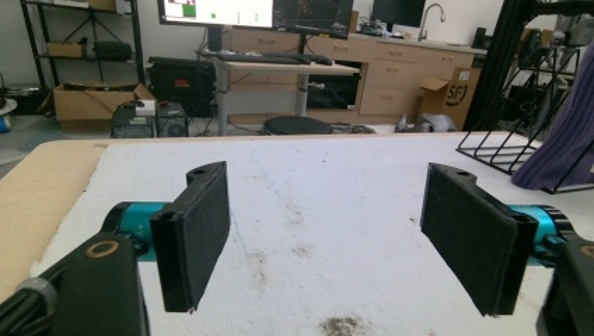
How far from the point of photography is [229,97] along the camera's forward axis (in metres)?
1.921

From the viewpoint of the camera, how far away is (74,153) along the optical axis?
0.412 meters

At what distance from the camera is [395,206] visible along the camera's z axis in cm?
32.5

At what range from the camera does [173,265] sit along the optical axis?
69 millimetres

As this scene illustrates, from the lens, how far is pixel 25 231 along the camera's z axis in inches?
10.20

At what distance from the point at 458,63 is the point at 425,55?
475 millimetres

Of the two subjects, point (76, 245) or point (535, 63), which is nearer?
point (76, 245)

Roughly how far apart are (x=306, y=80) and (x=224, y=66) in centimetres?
75.5

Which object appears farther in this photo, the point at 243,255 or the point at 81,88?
the point at 81,88

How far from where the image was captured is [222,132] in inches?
75.75

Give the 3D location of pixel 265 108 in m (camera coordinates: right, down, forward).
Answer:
(-0.219, -0.409, 2.103)

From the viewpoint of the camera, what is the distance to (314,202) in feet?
1.040

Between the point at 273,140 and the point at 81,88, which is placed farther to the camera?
the point at 81,88

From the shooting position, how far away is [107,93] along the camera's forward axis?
2.151 m

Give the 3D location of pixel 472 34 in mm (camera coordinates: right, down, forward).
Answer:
(2071, -1575, 3559)

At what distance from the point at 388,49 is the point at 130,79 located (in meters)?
2.435

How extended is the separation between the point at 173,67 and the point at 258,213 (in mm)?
2694
